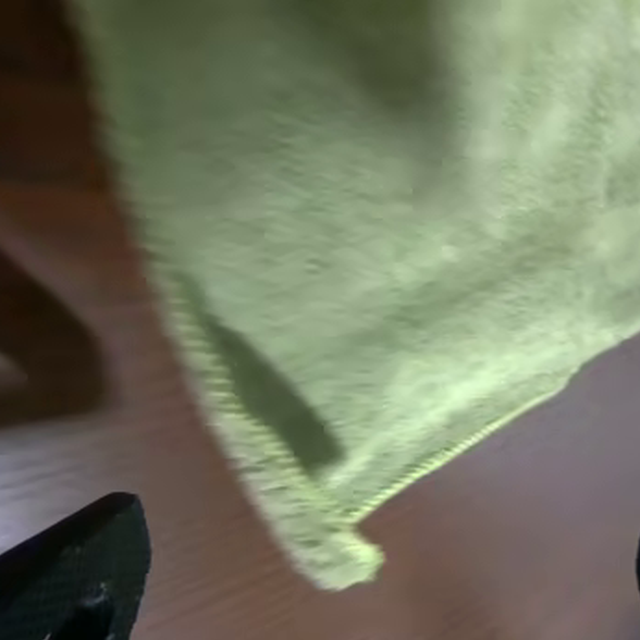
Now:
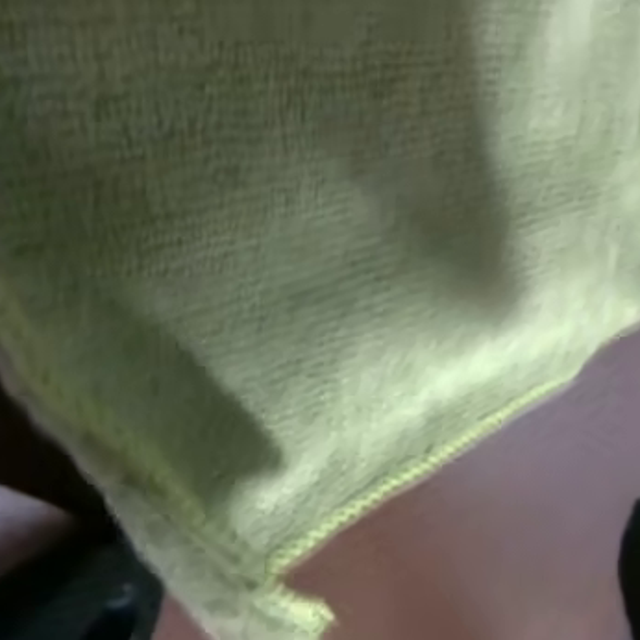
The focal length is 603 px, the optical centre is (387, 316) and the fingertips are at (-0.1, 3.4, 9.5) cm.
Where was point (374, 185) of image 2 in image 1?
[412, 263]
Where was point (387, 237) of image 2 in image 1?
[420, 297]
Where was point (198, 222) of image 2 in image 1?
[303, 296]
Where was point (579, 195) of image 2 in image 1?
[559, 254]
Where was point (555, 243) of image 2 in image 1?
[541, 292]
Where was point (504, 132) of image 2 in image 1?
[498, 216]
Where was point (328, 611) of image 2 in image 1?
[383, 555]
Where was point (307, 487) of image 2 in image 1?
[361, 473]
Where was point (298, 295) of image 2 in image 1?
[360, 338]
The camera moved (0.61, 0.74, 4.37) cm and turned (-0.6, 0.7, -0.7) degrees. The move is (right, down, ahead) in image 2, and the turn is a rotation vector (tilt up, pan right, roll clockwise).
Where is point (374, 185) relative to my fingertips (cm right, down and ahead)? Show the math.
In image 1: (412, 263)
Lens distortion: small
With the camera's turn undone = (412, 263) rotated by (0.6, -0.7, 0.7) degrees = (405, 257)
Disparity in y = 257 − 185 = 72 px
Pixels from centre = 257 − 316 = -59 px
Depth = (focal length × move down − pixels from centre × move ahead) ÷ disparity = (603 × 0.74 − (-59) × 4.37) ÷ 72 = (446.22 − (-257.83)) ÷ 72 = 704.05 ÷ 72 = 9.8 cm
Right of the camera = (x − centre x) × depth ÷ focal length = (374 − 387) × 9.8 ÷ 603 = -0.2 cm
Down from the camera = (y − centre y) × depth ÷ focal length = (185 − 316) × 9.8 ÷ 603 = -2.1 cm
From the fingertips = (right, down, depth) − fingertips = (-0.2, -2.1, 9.8) − (-0.1, 3.4, 9.5) = (-0.1, -5.5, 0.3) cm
Would the fingertips close on that exact spot? no
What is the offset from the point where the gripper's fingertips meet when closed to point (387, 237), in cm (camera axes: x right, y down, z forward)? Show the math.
In image 1: (420, 297)
Lens distortion: small
With the camera's turn undone = (420, 297) rotated by (0.6, -0.7, 0.7) degrees = (413, 291)
Disparity in y = 291 − 237 = 54 px
Pixels from centre = 291 − 316 = -25 px
Depth = (focal length × move down − pixels from centre × move ahead) ÷ disparity = (603 × 0.74 − (-25) × 4.37) ÷ 54 = (446.22 − (-109.25)) ÷ 54 = 555.47 ÷ 54 = 10.3 cm
Right of the camera = (x − centre x) × depth ÷ focal length = (387 − 387) × 10.3 ÷ 603 = 0.0 cm
Down from the camera = (y − centre y) × depth ÷ focal length = (237 − 316) × 10.3 ÷ 603 = -1.3 cm
From the fingertips = (right, down, depth) − fingertips = (0.0, -1.3, 10.3) − (-0.1, 3.4, 9.5) = (0.1, -4.7, 0.8) cm
Would the fingertips close on that exact spot? no
